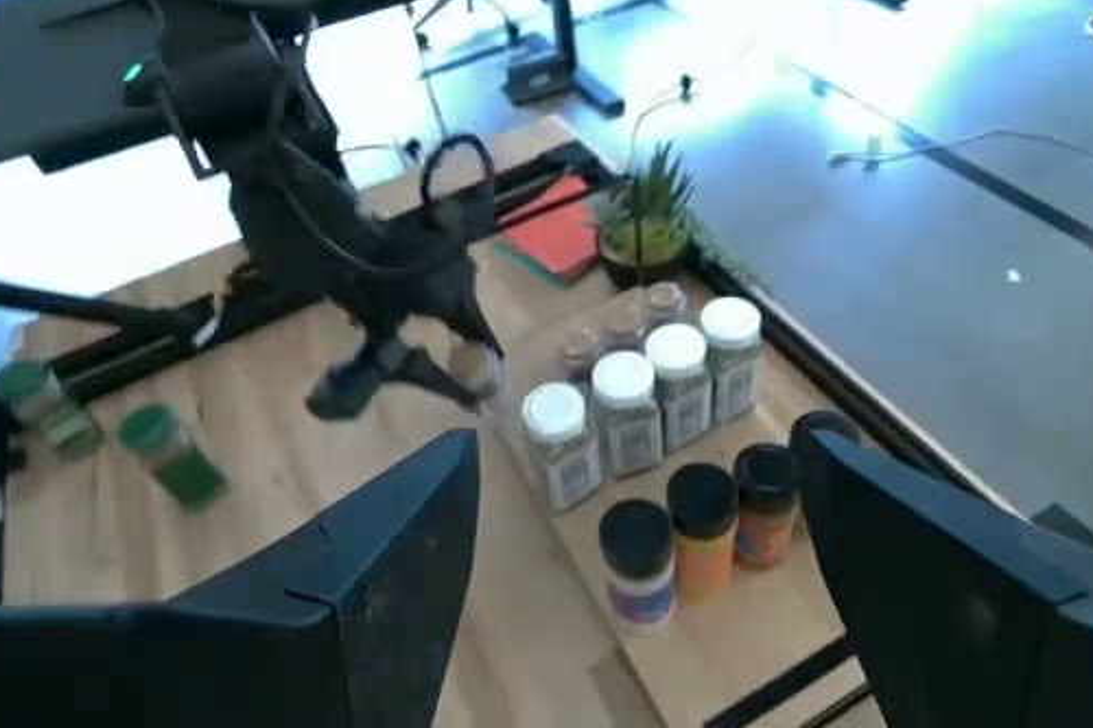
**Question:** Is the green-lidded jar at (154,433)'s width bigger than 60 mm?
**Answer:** no

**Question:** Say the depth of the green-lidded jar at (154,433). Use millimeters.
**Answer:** 578 mm

